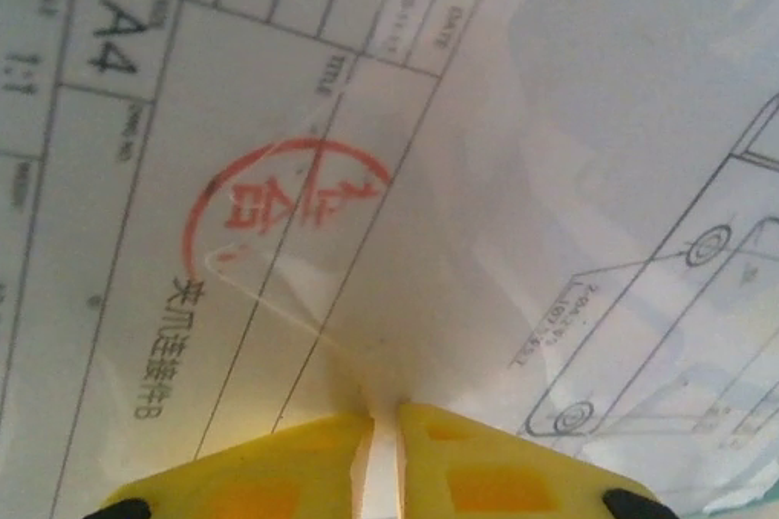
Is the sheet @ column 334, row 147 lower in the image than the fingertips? No.
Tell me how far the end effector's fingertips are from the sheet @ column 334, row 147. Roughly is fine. 5 cm.
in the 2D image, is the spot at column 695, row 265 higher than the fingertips Yes.
